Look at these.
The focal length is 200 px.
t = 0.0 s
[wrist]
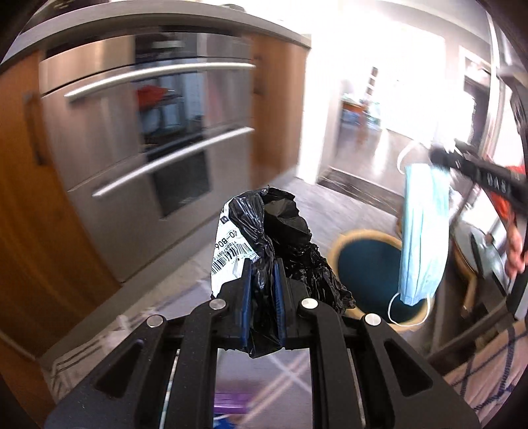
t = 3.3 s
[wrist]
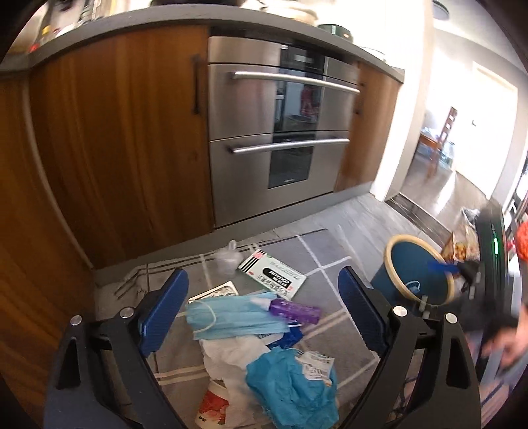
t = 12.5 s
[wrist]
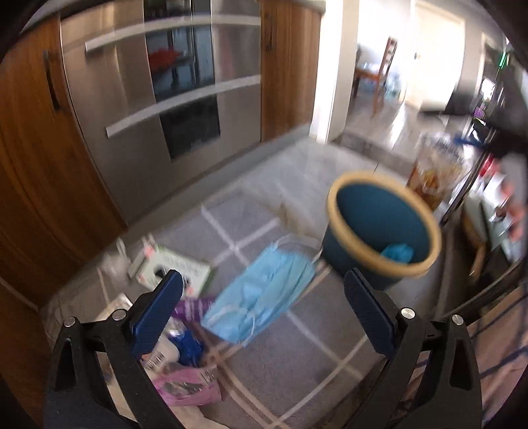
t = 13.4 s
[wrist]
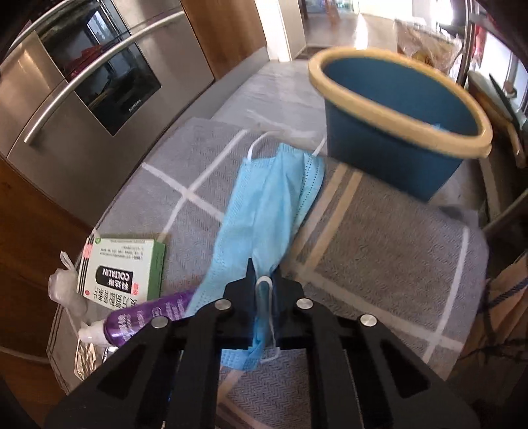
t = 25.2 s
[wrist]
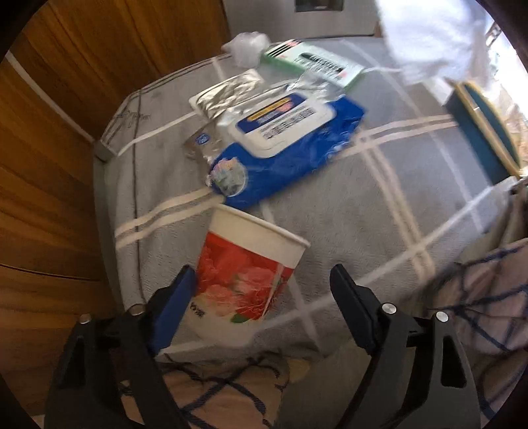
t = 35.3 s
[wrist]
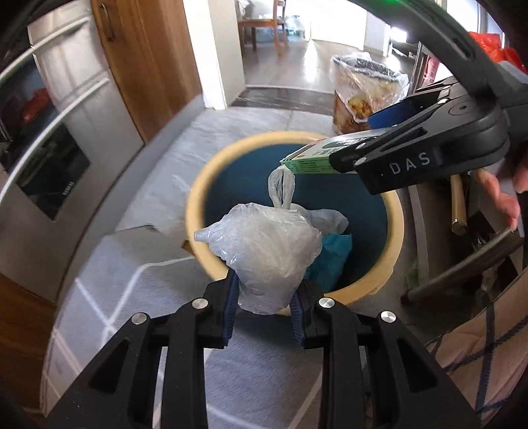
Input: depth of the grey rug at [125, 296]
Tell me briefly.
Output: 19.8 cm from the camera.
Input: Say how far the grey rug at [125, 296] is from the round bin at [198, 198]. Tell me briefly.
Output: Somewhere around 15.9 cm.
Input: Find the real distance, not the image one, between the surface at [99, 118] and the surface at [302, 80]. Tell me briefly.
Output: approx 113.1 cm
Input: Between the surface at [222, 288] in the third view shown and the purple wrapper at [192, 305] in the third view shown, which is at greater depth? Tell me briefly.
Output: That's the surface at [222, 288] in the third view shown.
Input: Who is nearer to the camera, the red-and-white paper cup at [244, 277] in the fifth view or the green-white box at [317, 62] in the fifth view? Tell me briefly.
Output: I'd say the red-and-white paper cup.
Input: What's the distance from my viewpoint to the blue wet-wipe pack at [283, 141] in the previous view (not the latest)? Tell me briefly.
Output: Somewhere near 15.7 cm.
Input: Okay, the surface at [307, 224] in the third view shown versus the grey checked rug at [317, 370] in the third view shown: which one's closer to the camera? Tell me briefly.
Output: That would be the grey checked rug at [317, 370] in the third view shown.
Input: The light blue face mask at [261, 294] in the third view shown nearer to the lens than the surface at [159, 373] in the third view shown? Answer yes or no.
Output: no
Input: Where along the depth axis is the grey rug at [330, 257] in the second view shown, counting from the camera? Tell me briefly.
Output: 46.1 cm or so.
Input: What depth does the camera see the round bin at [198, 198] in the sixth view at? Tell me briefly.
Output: 22.6 cm.
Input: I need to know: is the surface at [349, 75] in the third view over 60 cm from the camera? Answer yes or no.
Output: yes
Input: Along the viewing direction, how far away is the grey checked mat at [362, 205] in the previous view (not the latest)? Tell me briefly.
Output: Its depth is about 16.5 cm.
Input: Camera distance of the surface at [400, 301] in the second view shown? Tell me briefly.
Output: 35.2 cm from the camera.
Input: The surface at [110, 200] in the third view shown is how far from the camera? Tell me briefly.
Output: Looks like 42.0 cm.
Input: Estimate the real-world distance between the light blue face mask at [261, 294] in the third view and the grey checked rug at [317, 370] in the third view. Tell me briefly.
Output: About 13.3 cm, straight-line.
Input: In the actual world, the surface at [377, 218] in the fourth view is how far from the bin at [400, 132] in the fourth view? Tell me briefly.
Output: I'd say 7.3 cm.
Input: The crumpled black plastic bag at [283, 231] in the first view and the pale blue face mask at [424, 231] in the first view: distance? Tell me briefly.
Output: 16.7 cm
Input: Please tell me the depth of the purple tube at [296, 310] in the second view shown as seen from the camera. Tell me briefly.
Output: About 31.1 cm from the camera.
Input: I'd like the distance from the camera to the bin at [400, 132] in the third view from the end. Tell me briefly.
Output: The bin at [400, 132] in the third view from the end sits about 12.3 cm away.
